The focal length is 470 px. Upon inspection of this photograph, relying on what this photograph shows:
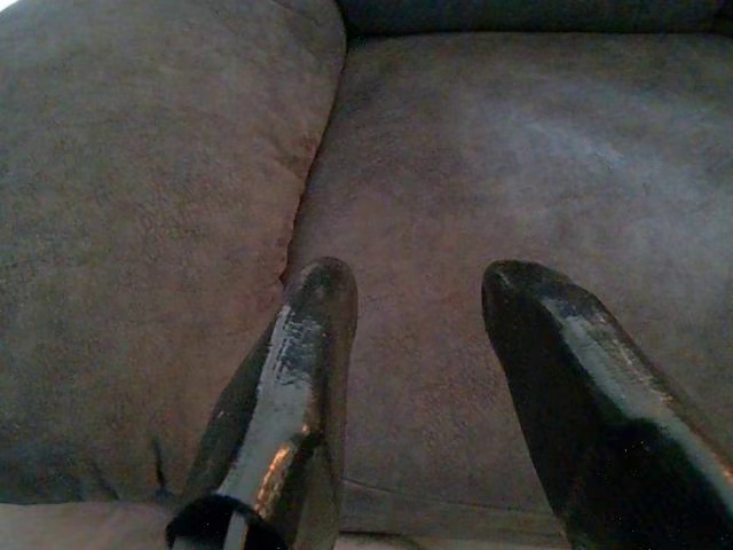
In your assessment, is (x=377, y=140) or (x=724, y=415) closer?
(x=724, y=415)

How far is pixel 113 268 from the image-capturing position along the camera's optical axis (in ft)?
0.815

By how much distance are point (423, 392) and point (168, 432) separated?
0.553 feet

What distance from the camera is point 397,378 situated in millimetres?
333

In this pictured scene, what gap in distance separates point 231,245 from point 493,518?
0.282 meters

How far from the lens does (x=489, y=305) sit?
0.327ft

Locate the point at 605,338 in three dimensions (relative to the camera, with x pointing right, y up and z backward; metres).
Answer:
(0.034, -0.010, -0.065)

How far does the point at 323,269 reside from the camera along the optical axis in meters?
0.090

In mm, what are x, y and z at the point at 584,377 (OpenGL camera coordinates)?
(29, -15, -62)

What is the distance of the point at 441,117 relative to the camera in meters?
0.450

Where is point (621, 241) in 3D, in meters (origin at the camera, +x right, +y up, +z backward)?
(0.203, 0.018, -0.367)

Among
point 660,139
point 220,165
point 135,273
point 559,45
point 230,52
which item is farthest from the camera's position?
point 559,45

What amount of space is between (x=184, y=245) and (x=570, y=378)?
253 mm

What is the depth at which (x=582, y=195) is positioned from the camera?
1.276 feet

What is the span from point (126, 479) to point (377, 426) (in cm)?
15.9

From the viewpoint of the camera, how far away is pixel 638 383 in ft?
0.192

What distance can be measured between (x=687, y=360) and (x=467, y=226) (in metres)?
0.185

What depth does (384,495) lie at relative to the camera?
33.8 centimetres

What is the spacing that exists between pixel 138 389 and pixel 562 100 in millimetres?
449

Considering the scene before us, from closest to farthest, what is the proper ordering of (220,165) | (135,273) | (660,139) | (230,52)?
(135,273)
(220,165)
(230,52)
(660,139)

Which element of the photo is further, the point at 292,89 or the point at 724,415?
the point at 292,89

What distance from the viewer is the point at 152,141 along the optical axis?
0.292 metres

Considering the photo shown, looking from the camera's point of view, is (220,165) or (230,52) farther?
(230,52)
